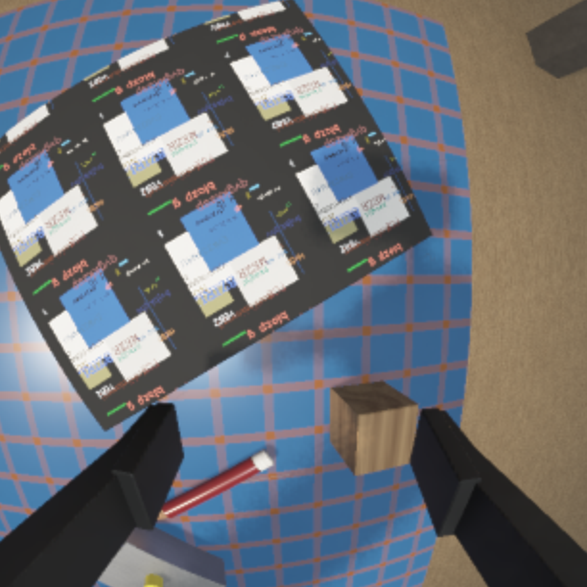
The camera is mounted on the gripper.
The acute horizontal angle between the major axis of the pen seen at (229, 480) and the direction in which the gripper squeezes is 31°.
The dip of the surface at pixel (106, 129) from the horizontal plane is 0°.
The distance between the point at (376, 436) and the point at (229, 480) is 8.8 cm.
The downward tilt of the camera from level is 76°.
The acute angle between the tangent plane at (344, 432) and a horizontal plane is 90°.
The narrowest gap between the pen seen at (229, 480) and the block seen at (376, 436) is 3.7 cm.
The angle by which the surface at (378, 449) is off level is 0°.
